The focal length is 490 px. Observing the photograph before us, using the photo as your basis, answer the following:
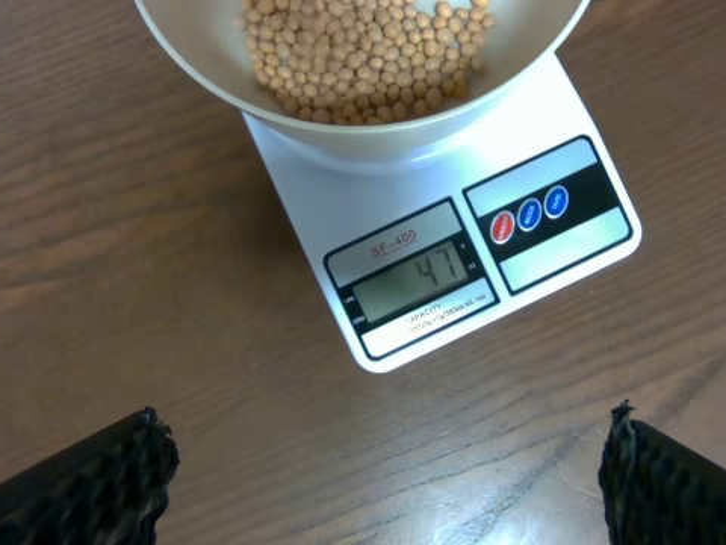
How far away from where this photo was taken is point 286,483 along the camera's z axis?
0.790 feet

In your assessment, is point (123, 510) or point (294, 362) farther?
point (294, 362)

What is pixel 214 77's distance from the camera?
7.15 inches

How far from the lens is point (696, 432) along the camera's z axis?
22.7 centimetres

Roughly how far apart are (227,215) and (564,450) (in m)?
0.206

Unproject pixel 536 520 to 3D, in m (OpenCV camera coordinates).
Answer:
(0.083, 0.118, 0.229)

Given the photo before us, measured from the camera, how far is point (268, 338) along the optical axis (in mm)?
251

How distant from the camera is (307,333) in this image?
250 mm

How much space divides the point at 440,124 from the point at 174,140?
168mm

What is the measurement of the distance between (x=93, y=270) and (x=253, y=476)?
0.134 meters

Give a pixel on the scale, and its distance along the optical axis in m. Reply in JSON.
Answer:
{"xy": [478, 258], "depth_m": 0.230}

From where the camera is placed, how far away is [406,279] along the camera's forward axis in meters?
0.230

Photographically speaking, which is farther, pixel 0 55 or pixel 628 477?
pixel 0 55

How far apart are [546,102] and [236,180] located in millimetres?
162

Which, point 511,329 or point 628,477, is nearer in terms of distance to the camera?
point 628,477

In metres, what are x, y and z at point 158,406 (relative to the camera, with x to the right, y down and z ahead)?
(-0.102, 0.067, 0.251)

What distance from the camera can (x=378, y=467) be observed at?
23.8cm

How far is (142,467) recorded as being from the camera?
0.095 m
